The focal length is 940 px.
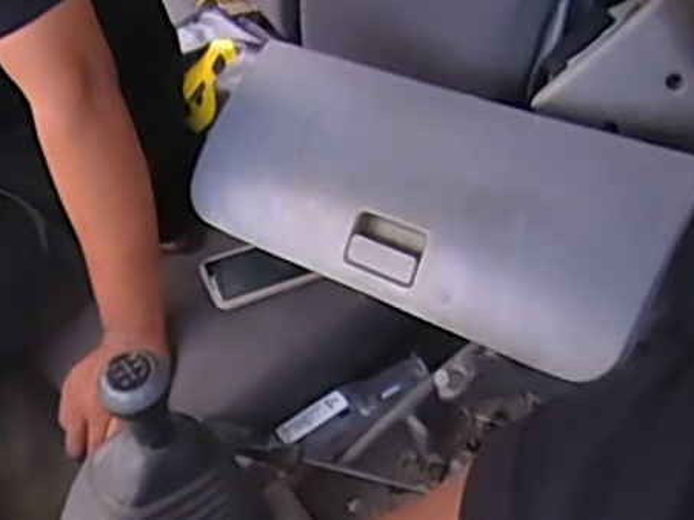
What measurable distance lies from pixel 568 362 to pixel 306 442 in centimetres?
28.6

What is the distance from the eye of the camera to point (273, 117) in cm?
91.1

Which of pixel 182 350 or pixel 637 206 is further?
pixel 182 350

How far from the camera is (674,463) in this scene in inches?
8.78

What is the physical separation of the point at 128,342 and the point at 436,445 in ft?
1.02

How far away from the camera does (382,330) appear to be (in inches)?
36.38

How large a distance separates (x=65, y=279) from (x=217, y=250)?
0.16 meters

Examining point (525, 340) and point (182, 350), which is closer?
point (525, 340)

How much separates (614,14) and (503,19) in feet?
1.13

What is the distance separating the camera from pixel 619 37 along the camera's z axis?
30.97 inches

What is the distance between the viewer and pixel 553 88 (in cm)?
83.6

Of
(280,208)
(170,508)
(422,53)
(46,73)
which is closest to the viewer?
(170,508)

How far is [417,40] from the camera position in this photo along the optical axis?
121.0 cm

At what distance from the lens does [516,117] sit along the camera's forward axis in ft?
2.60

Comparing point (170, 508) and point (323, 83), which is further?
point (323, 83)

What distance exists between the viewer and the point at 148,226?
2.977 feet

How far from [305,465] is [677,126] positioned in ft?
1.46

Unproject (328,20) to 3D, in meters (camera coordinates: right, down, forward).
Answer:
(-0.023, -0.304, 1.192)

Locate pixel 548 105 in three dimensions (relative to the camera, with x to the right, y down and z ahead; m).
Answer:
(0.181, -0.139, 0.840)

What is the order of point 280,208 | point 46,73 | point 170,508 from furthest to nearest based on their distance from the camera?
point 280,208 > point 46,73 > point 170,508

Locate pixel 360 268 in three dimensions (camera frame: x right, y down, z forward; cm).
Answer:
(1.2, 0.7, 81.2)

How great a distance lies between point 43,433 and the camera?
40.58 inches

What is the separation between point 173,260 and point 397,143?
1.005ft
